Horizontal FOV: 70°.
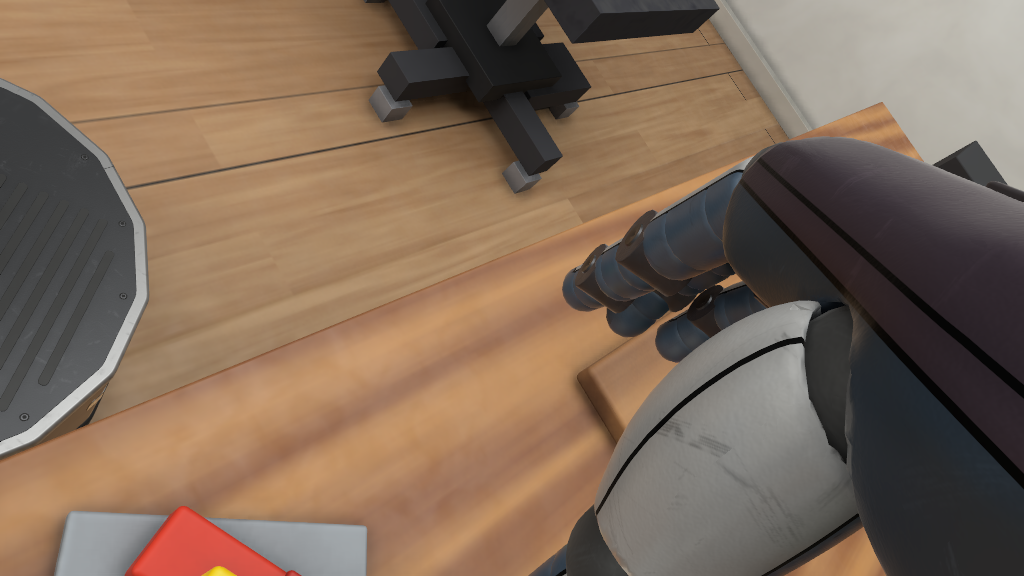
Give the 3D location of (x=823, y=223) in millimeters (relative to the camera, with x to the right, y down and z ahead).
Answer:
(37, -8, 85)

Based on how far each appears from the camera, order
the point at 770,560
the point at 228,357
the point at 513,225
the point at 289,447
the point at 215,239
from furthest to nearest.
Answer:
1. the point at 513,225
2. the point at 215,239
3. the point at 228,357
4. the point at 289,447
5. the point at 770,560

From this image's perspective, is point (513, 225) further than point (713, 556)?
Yes

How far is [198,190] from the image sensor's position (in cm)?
123.5

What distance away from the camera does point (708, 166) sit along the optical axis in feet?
7.75

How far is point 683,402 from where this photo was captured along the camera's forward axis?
8.0 centimetres

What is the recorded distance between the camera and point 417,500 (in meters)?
0.39

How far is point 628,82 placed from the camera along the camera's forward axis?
7.533ft

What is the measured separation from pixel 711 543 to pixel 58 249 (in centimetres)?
91.5

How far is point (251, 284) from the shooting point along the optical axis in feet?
3.99

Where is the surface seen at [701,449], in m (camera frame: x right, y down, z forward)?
(0.020, 0.017, 0.077)

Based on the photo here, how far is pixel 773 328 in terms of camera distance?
0.08 metres

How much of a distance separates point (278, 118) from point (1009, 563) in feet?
4.86

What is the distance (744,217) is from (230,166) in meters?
1.32

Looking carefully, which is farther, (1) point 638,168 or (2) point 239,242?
(1) point 638,168

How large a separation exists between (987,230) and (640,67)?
2.46 m

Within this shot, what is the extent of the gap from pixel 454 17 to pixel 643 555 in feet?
5.47

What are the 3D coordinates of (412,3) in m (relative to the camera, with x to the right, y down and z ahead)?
(-0.224, -0.640, 1.632)

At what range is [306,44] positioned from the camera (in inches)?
60.59

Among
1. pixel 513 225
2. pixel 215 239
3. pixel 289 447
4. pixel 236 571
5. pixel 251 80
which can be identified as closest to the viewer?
pixel 236 571

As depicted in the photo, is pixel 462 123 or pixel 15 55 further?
pixel 462 123

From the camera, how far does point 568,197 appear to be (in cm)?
184.2

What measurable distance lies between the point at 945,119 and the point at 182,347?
256.9 cm
